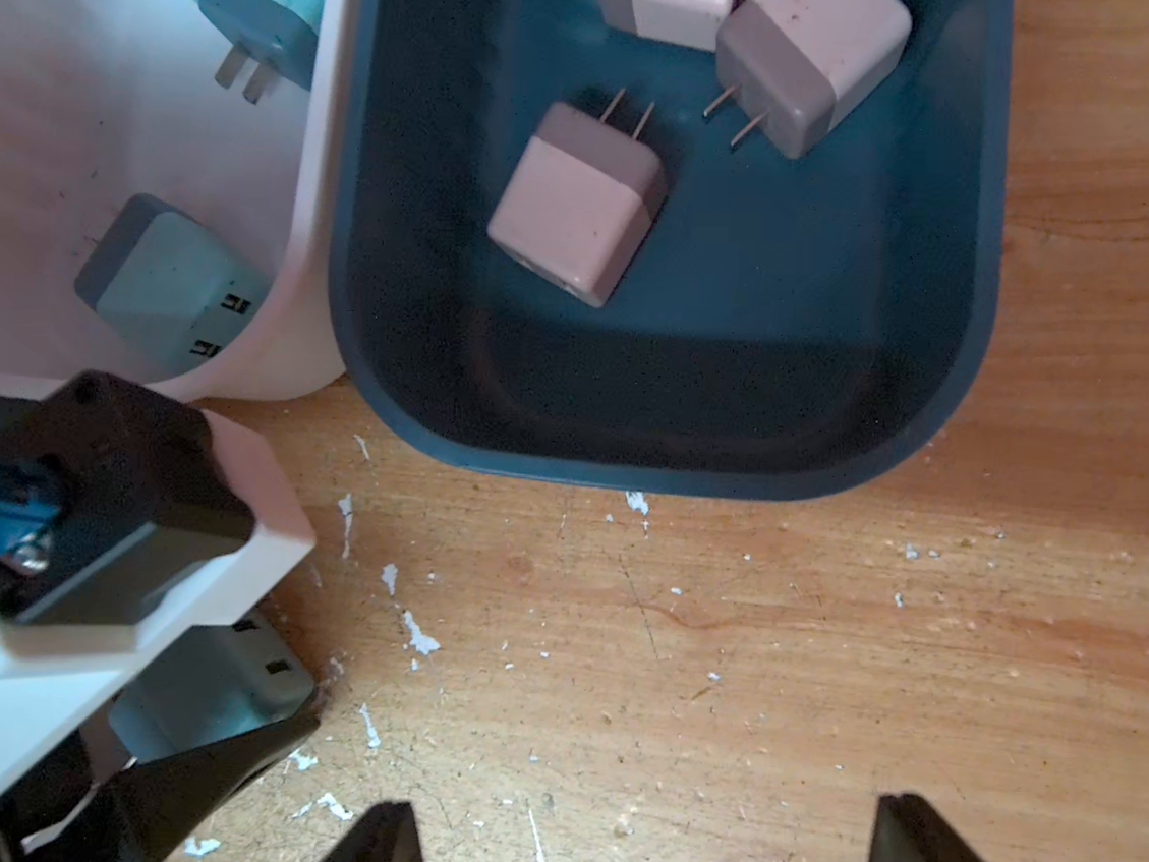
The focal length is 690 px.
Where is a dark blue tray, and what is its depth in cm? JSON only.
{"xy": [778, 356], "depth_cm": 22.4}
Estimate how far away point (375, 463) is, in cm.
24.2
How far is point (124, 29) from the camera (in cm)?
27.2
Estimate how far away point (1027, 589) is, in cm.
21.0
